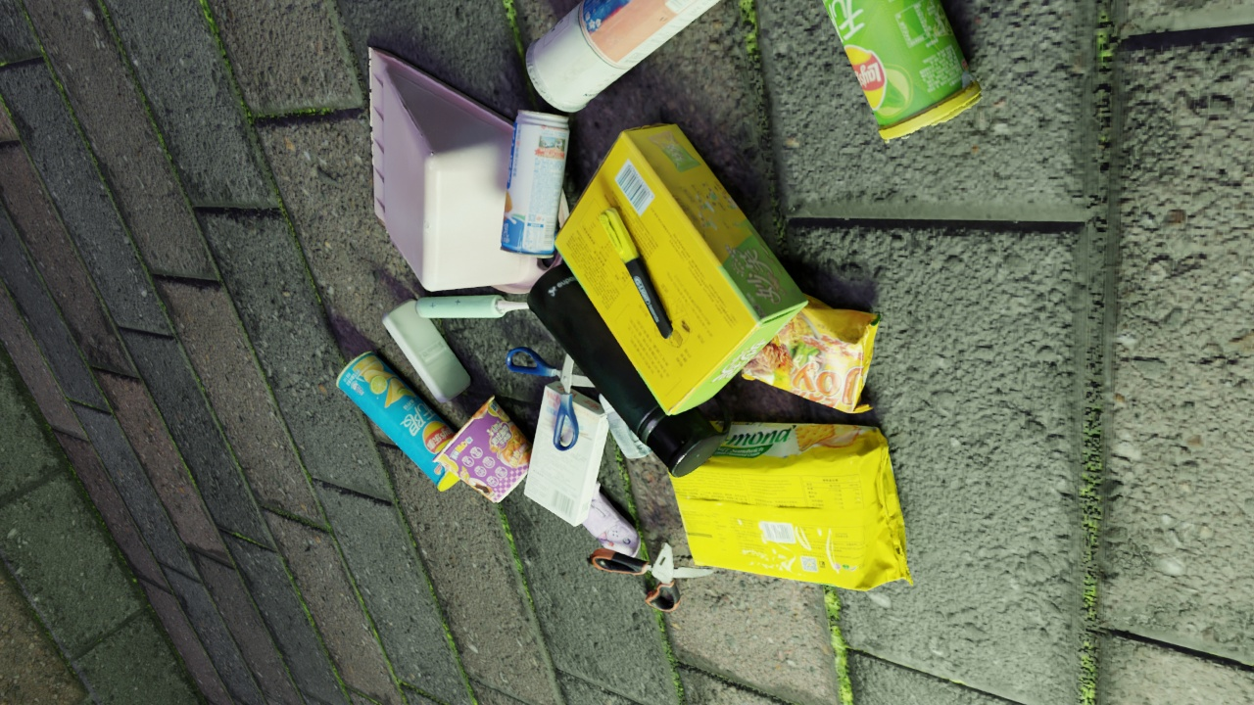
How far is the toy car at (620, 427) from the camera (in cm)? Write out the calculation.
Endpoints: (598, 396), (650, 454)
True size ~ 8.6 cm
Size in the image = sqrt((650 - 598)**2 + (454 - 396)**2) = 78 px
Focal length ~ 900 px
Depth = focal length * true size / size in the image = 900 * 8.6 / 78 = 99.2 cm
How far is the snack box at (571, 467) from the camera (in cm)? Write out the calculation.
Endpoints: (582, 394), (558, 517)
True size ~ 14.8 cm
Size in the image = sqrt((582 - 558)**2 + (517 - 394)**2) = 125 px
Depth = focal length * true size / size in the image = 900 * 14.8 / 125 = 106.6 cm
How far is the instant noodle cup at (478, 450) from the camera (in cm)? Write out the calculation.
Endpoints: (513, 422), (460, 480)
True size ~ 9.8 cm
Size in the image = sqrt((513 - 460)**2 + (480 - 422)**2) = 79 px
Depth = focal length * true size / size in the image = 900 * 9.8 / 79 = 111.6 cm
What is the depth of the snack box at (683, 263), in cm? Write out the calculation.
Endpoints: (598, 166), (745, 364)
True size ~ 22.0 cm
Size in the image = sqrt((745 - 598)**2 + (364 - 166)**2) = 247 px
Depth = focal length * true size / size in the image = 900 * 22.0 / 247 = 80.2 cm
